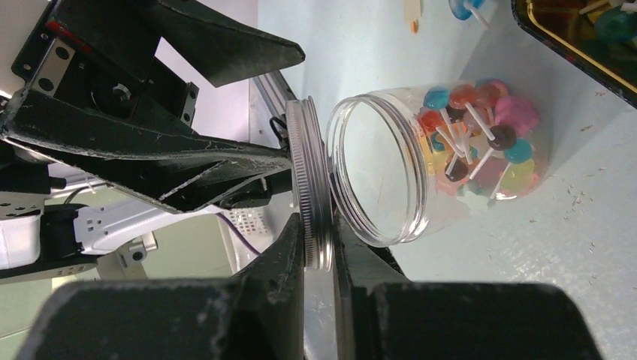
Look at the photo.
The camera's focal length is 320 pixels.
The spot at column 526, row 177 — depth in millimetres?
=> approx. 182 mm
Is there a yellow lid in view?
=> no
